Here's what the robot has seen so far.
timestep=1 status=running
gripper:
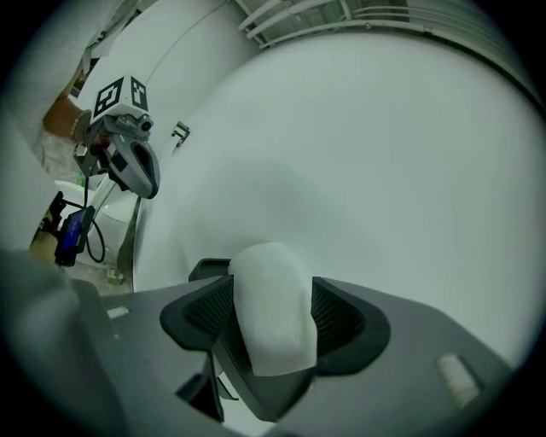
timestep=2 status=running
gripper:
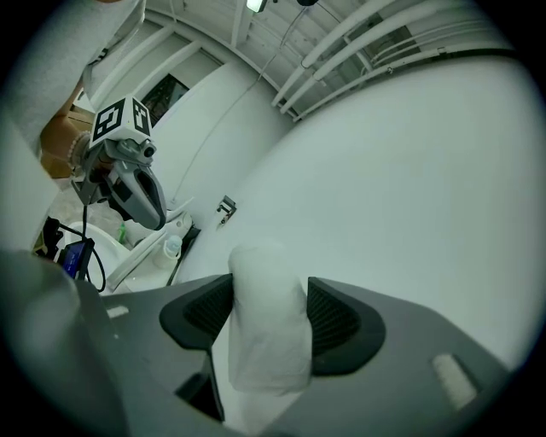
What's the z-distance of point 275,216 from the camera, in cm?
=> ~37.4 cm
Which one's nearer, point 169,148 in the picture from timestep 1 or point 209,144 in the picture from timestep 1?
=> point 209,144 in the picture from timestep 1
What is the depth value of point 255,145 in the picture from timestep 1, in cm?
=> ~25.7 cm
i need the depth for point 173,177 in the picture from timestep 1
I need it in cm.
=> ~52.0 cm
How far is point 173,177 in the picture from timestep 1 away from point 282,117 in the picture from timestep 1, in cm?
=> ~57.1 cm
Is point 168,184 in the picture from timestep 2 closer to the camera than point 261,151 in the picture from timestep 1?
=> no
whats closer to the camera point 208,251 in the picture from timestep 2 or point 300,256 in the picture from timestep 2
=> point 300,256 in the picture from timestep 2
